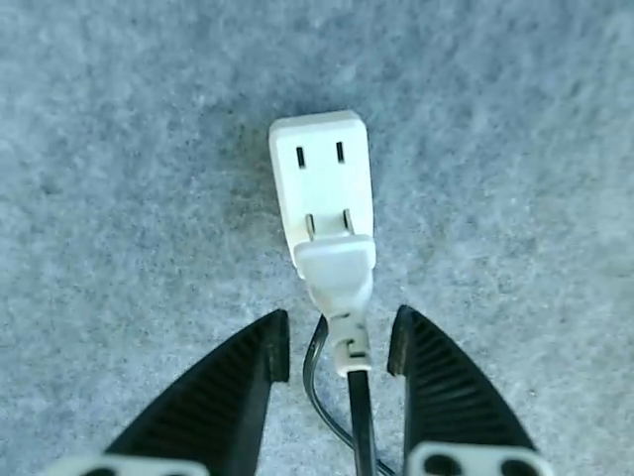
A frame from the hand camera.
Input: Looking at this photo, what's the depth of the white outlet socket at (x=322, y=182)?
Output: About 5.7 in.
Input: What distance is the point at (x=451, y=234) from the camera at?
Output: Close to 6.9 in.
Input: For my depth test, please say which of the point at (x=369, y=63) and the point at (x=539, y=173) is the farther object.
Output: It's the point at (x=539, y=173).
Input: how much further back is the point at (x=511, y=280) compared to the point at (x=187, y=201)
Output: Depth difference is 1.3 in.
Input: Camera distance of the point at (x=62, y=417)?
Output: 7.0 in from the camera.
